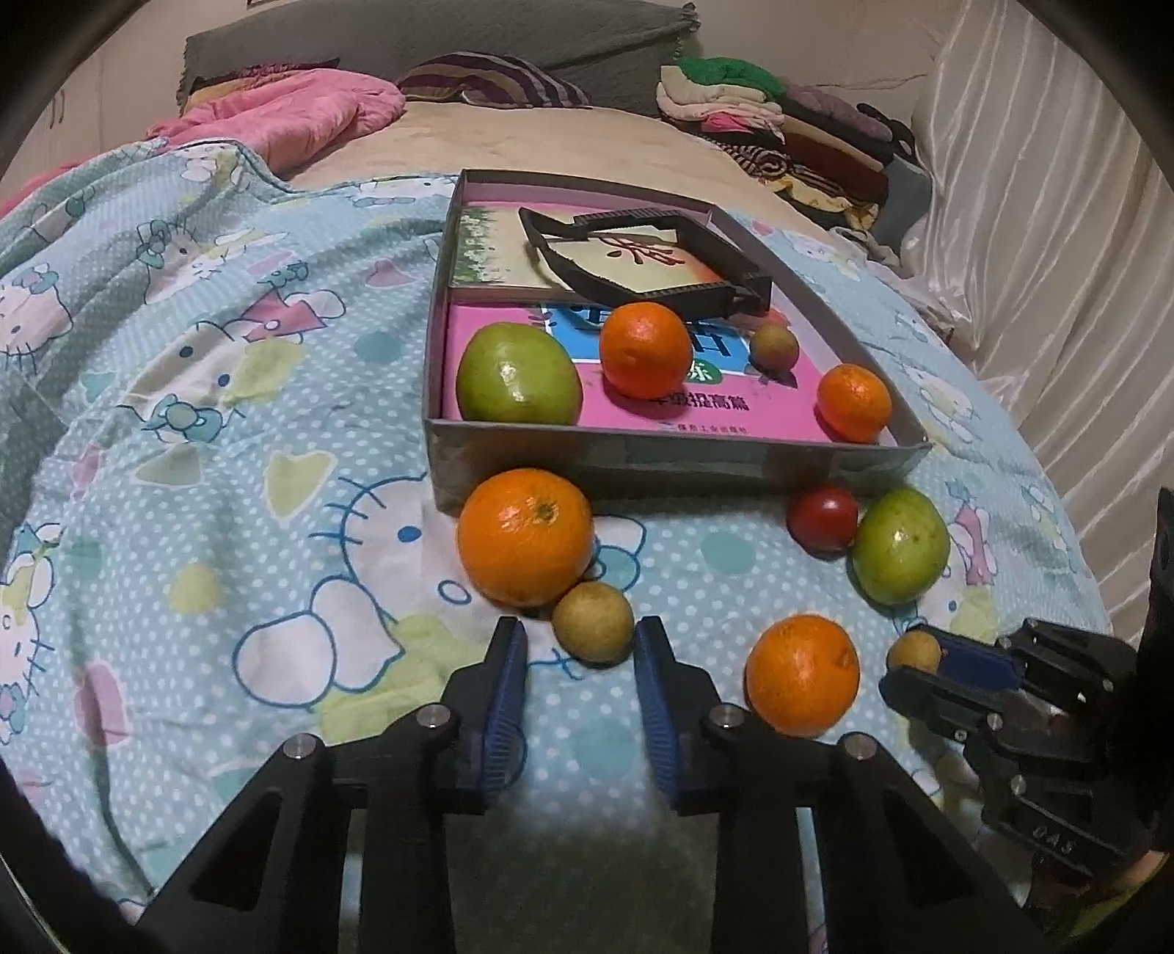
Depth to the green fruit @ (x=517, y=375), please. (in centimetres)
12.9 centimetres

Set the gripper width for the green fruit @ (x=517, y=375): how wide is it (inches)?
1.5 inches

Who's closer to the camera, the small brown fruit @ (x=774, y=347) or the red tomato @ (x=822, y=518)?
The red tomato

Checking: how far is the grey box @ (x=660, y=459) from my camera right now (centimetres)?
14.2 centimetres

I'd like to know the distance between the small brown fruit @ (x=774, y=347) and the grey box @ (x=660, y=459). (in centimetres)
12.4 centimetres

